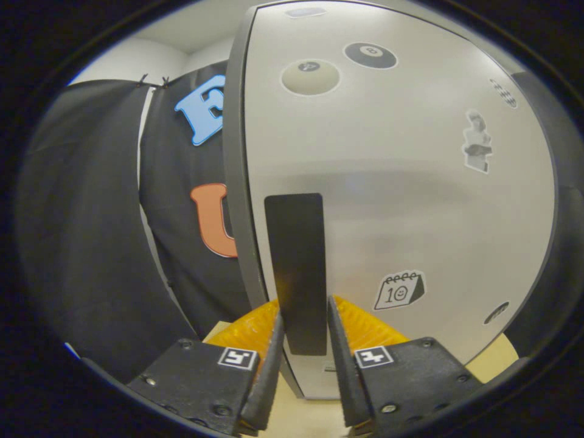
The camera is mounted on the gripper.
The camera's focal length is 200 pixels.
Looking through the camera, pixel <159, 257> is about 806 mm away.
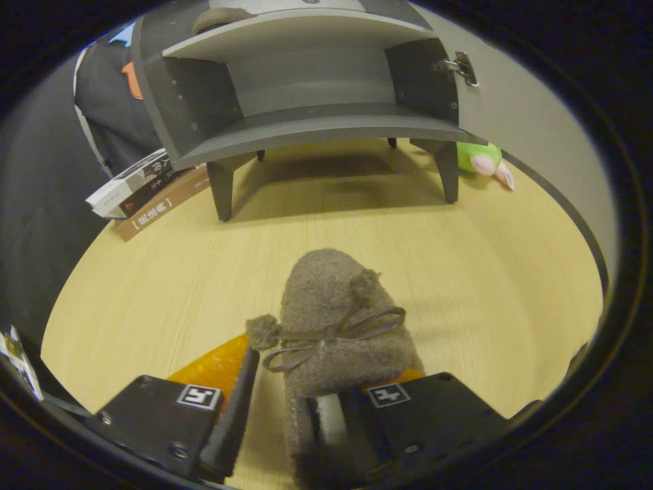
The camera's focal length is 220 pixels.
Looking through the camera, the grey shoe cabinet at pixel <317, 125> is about 225 mm away.
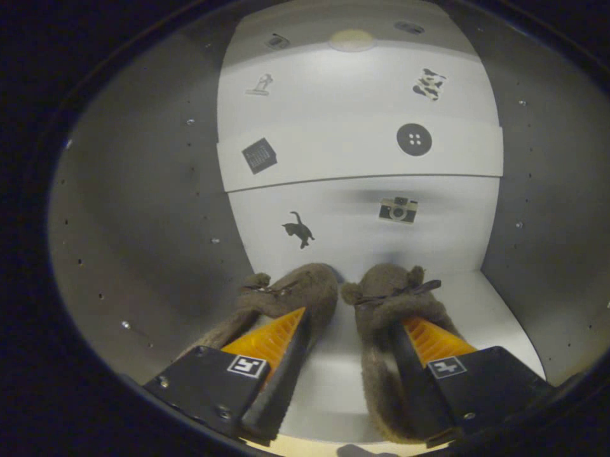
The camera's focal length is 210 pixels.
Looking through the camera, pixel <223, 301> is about 223 mm away.
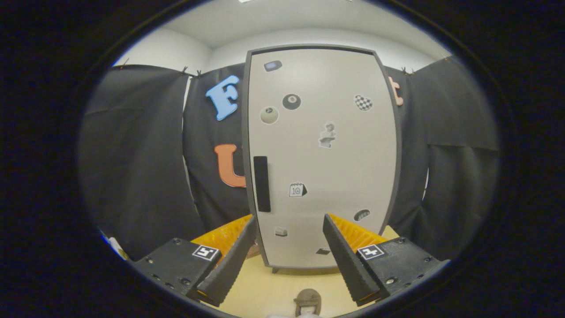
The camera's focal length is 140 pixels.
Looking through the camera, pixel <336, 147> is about 295 mm away.
